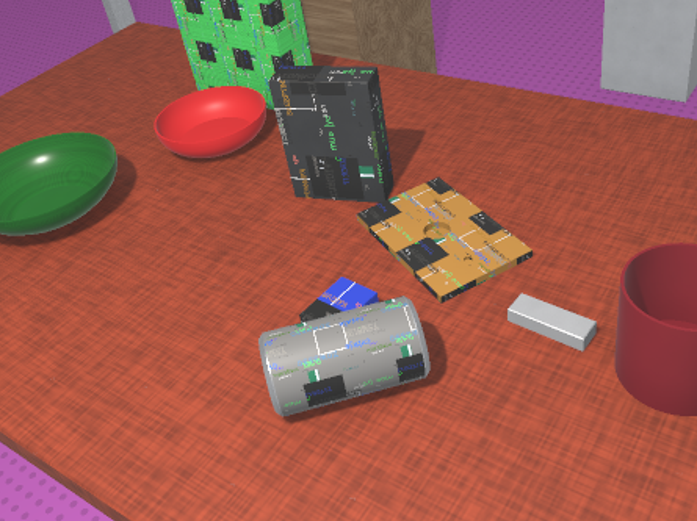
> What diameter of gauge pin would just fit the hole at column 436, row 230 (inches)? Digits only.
1.0
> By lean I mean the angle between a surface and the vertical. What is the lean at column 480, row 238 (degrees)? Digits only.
90
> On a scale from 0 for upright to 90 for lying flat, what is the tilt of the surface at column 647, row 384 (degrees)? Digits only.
1
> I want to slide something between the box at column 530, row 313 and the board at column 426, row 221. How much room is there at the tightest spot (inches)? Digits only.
1.7
